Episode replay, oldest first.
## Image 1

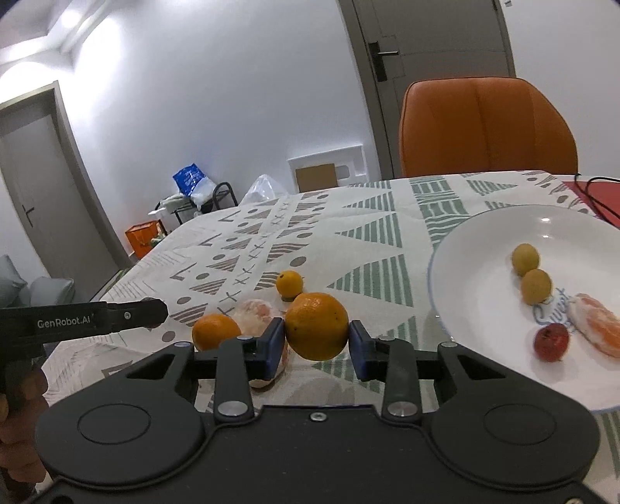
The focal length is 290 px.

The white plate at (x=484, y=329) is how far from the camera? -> 16.8 cm
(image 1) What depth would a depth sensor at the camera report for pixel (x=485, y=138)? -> 58.2 cm
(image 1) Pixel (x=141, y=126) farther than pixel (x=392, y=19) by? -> 66.2 cm
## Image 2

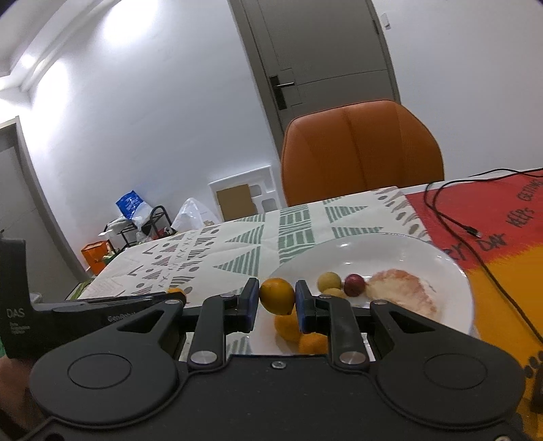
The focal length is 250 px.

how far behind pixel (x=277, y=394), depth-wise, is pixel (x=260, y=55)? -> 130.6 cm
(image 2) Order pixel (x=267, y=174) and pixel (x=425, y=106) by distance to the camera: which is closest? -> pixel (x=425, y=106)
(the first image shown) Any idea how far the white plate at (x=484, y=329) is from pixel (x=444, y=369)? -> 11.9 cm
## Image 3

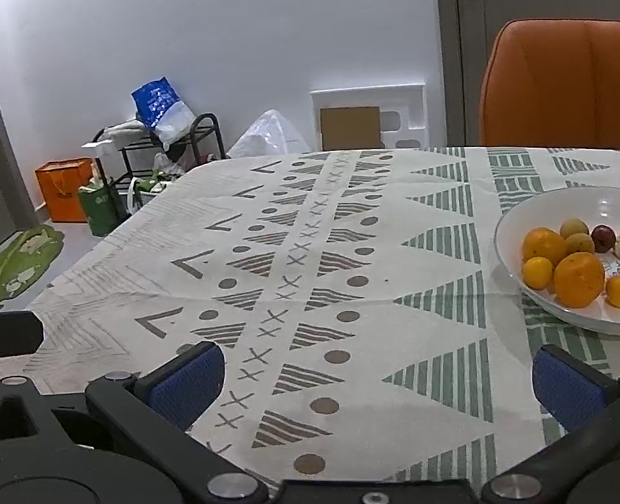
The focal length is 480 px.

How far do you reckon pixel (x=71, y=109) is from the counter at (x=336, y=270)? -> 245.4 cm
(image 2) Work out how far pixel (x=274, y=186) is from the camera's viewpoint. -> 173.8 cm
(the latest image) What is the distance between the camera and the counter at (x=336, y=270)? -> 44.2 cm
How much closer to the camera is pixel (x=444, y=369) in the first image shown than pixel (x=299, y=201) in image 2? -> 58.0 cm
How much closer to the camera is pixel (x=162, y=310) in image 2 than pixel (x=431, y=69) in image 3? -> 163.3 cm
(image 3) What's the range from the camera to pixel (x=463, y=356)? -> 32.3 cm
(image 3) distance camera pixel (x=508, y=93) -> 74.9 cm
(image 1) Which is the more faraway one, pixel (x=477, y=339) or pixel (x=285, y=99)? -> pixel (x=285, y=99)
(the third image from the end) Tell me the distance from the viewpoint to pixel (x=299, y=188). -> 173.4 cm
